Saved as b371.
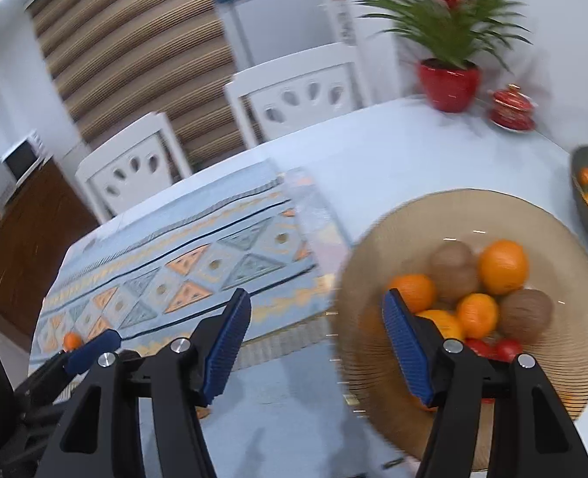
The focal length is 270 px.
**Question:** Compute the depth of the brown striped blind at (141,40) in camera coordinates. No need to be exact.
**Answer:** 114 centimetres

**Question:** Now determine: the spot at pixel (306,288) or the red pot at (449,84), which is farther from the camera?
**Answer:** The red pot at (449,84)

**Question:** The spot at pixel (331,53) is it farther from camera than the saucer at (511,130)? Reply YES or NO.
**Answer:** YES

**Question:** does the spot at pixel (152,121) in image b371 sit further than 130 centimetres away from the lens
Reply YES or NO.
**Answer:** NO

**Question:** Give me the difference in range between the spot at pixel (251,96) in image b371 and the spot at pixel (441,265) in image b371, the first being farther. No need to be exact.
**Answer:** 38 centimetres

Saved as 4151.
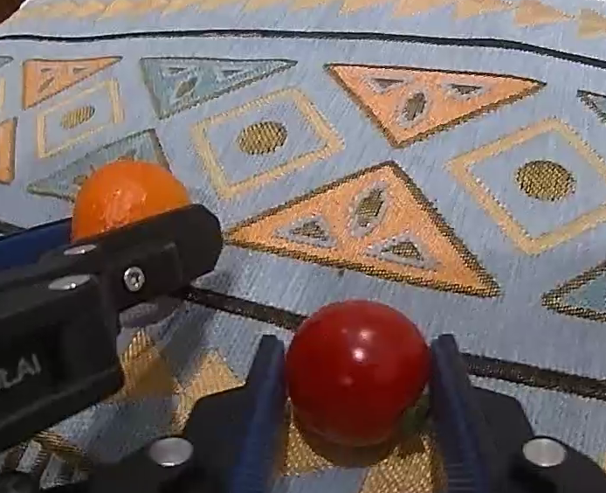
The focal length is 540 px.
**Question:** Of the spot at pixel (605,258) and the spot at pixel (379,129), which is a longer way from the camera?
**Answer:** The spot at pixel (379,129)

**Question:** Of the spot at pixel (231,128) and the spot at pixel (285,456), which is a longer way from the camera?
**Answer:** The spot at pixel (231,128)

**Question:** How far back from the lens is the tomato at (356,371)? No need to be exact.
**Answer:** 11 centimetres

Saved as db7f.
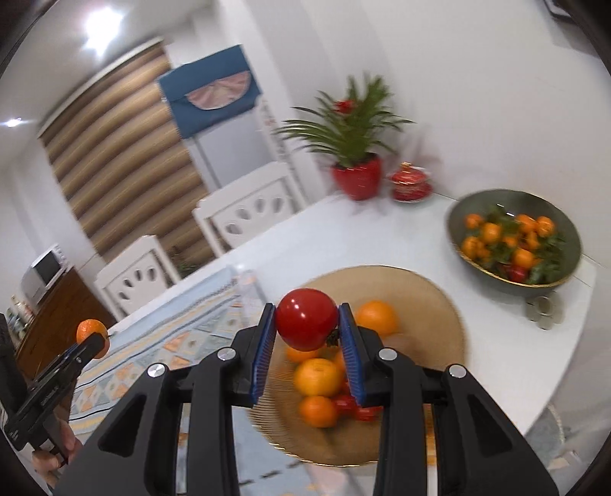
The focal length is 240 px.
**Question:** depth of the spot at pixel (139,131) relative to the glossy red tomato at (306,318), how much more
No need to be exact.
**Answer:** 121 centimetres

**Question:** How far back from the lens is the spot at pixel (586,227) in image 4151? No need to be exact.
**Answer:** 14 centimetres

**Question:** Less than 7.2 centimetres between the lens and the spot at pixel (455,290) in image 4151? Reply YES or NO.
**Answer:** NO

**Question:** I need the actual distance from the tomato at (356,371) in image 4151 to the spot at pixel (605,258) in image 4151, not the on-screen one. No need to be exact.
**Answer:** 8 centimetres

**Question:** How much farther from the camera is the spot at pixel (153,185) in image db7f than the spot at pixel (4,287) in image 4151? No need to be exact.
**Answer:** 146 centimetres

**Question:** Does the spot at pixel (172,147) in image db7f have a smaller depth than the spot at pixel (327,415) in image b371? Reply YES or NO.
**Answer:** NO

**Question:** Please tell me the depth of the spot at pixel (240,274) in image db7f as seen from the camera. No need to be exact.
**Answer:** 58 centimetres

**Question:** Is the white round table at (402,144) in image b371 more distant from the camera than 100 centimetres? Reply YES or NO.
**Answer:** NO

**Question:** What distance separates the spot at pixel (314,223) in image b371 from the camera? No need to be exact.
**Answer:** 36 centimetres

